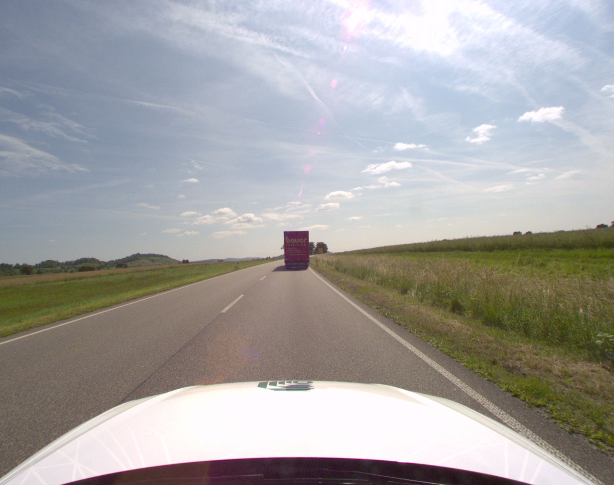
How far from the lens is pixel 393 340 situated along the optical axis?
19.7 feet

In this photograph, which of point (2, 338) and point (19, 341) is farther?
point (2, 338)

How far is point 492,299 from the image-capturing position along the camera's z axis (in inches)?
303

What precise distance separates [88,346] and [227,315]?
3.46 metres

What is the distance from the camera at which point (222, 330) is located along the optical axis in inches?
268

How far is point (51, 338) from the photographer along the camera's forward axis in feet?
21.1

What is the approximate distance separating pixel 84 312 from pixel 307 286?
9.67 m

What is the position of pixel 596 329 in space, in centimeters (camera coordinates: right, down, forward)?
(412, 123, 514)

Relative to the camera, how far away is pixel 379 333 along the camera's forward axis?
6667 mm

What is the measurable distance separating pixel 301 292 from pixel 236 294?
270cm

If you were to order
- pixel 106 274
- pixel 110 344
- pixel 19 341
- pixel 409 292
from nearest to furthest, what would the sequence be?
pixel 110 344 → pixel 19 341 → pixel 409 292 → pixel 106 274

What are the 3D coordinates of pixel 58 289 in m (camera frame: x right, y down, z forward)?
(-29.27, 5.41, 37.27)

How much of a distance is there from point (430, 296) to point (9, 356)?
10517mm

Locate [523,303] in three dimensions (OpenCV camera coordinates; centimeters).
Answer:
(427, 120, 704)

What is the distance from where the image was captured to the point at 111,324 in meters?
7.87

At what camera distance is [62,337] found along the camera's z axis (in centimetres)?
650

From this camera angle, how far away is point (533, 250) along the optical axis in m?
19.6

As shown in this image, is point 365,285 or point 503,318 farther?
point 365,285

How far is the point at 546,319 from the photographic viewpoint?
6169 mm

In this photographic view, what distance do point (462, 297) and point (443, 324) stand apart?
2.51 metres

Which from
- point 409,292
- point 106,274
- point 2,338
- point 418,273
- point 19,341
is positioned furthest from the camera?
point 106,274

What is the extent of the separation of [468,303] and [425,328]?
2556 mm

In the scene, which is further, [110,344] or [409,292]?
[409,292]
